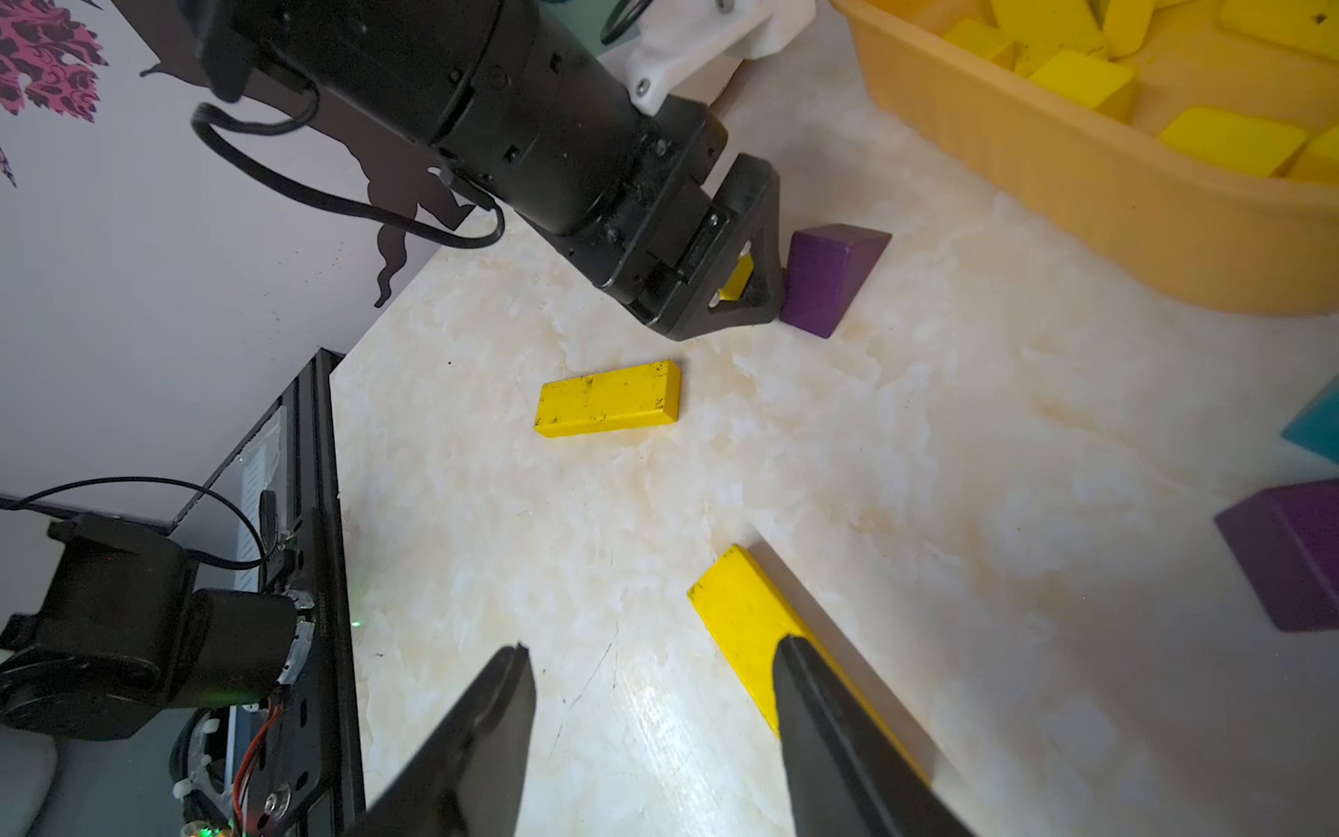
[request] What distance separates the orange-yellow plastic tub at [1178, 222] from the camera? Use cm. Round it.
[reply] Maybe 13 centimetres.
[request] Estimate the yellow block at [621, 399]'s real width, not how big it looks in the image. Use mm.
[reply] About 31 millimetres, judging by the image.
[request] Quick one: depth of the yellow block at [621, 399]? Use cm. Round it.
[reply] I'd estimate 25 centimetres.
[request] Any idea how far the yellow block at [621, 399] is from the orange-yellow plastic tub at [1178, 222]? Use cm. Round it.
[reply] Looks like 21 centimetres.
